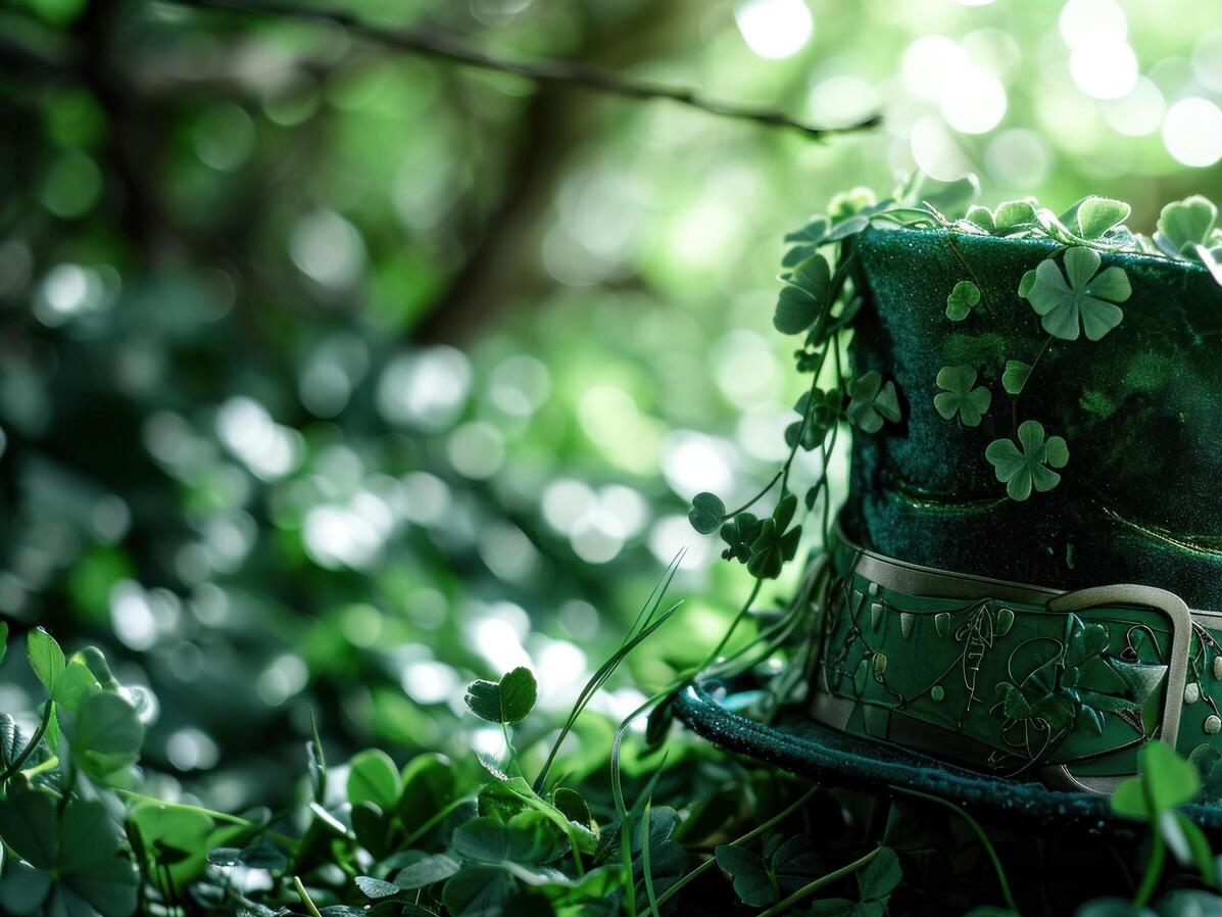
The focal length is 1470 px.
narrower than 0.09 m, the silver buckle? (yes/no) yes
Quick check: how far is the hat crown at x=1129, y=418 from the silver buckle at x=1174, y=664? 0.058 m
